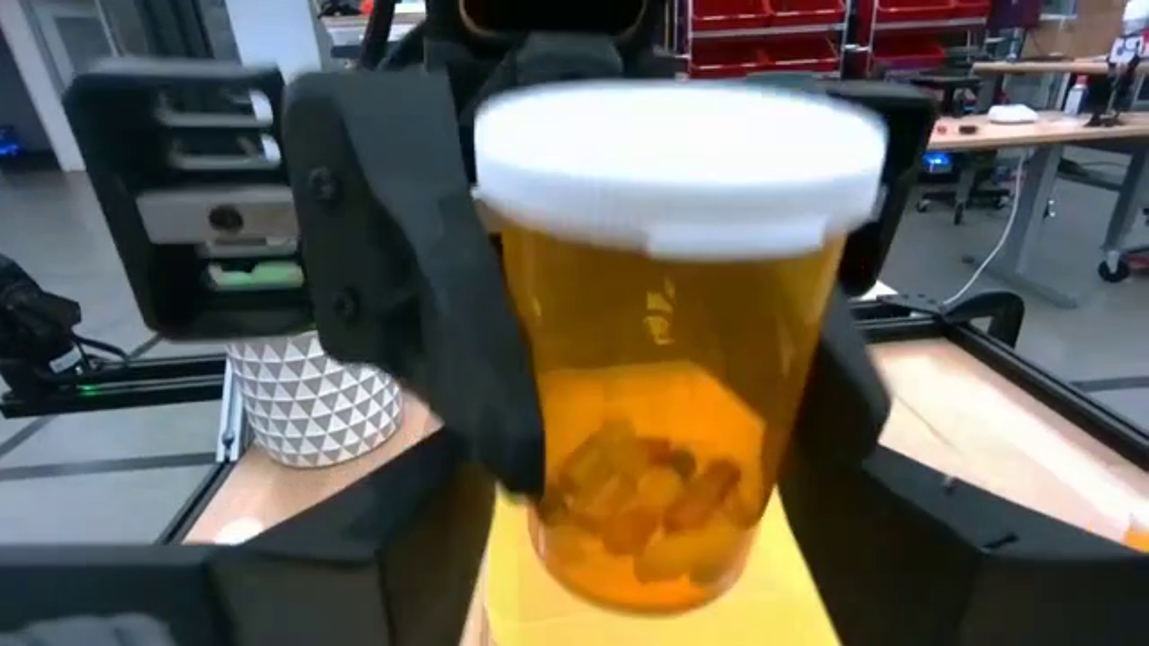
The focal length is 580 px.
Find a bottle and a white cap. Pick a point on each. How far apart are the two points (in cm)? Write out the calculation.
Bottle: at (1074, 97), depth ≈ 262.0 cm
White cap: at (692, 171), depth ≈ 5.3 cm
Gap across the image ≈ 247.2 cm
Depth gap = 262.0 − 5.3 = 256.7 cm
Distance = √(gap across the image² + depth gap²) = √(247.2² + 256.7²) = 356.4 cm
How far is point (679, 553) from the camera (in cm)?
7.8
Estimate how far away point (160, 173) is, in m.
0.111
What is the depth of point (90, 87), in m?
0.097
